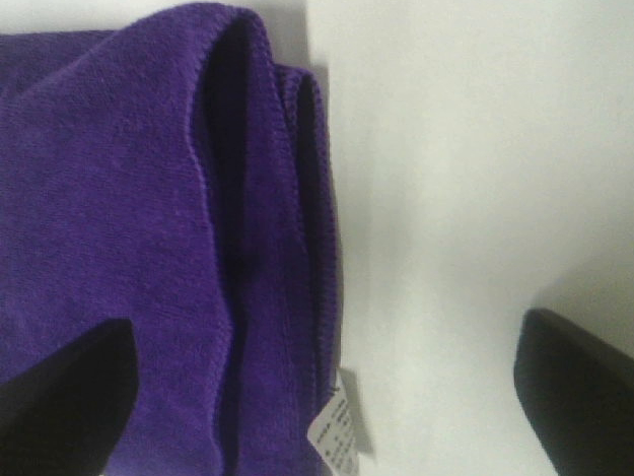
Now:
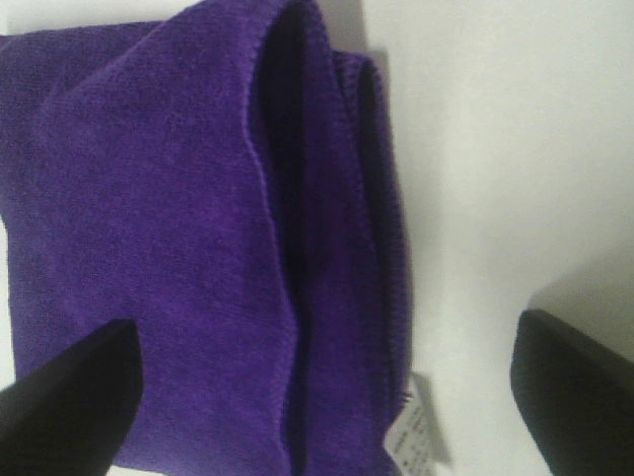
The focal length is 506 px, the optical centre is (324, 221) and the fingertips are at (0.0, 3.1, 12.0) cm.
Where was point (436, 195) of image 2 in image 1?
[368, 201]
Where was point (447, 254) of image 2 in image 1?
[375, 257]
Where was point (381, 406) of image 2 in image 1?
[309, 400]
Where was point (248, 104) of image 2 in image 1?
[192, 111]
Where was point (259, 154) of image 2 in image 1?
[200, 160]
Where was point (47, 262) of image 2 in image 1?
out of view
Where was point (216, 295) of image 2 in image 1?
[156, 297]
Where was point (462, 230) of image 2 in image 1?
[388, 235]
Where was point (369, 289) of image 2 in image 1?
[301, 289]
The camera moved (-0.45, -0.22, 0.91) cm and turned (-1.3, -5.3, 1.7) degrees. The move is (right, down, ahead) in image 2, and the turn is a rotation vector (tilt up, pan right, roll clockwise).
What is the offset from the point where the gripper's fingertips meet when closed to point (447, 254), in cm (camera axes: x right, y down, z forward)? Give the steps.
In image 1: (375, 257)
Lens distortion: small
With the camera's turn undone = (375, 257) rotated by (1.3, 5.3, -1.7) degrees = (424, 244)
Disparity in x = 424 - 447 = -23 px
Pixels from centre = 424 - 324 = 100 px
Depth = (focal length * move right - pixels from centre * move ahead) / disparity = (506 * (-0.45) - 100 * 0.91) / (-23) = (-227.7 - 91) / (-23) = -318.7 / (-23) = 13.9 cm
Right of the camera = (x - centre x) * depth / focal length = (447 - 324) * 13.9 / 506 = 3.4 cm
Down from the camera = (y - centre y) * depth / focal length = (254 - 221) * 13.9 / 506 = 0.9 cm
From the fingertips = (right, down, depth) - fingertips = (3.4, 0.9, 13.9) - (0.0, 3.1, 12.0) = (3.4, -2.2, 1.9) cm
Would the fingertips close on that exact spot? no
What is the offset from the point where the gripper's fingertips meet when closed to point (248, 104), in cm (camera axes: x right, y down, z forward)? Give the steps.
In image 1: (192, 111)
Lens distortion: small
With the camera's turn undone = (192, 111) rotated by (1.3, 5.3, -1.7) degrees = (237, 104)
Disparity in x = 237 - 248 = -11 px
Pixels from centre = 237 - 324 = -87 px
Depth = (focal length * move right - pixels from centre * move ahead) / disparity = (506 * (-0.45) - (-87) * 0.91) / (-11) = (-227.7 - (-79.17)) / (-11) = -148.53 / (-11) = 13.5 cm
Right of the camera = (x - centre x) * depth / focal length = (248 - 324) * 13.5 / 506 = -2.0 cm
Down from the camera = (y - centre y) * depth / focal length = (104 - 221) * 13.5 / 506 = -3.1 cm
From the fingertips = (right, down, depth) - fingertips = (-2.0, -3.1, 13.5) - (0.0, 3.1, 12.0) = (-2.0, -6.2, 1.5) cm
Would the fingertips close on that exact spot? no
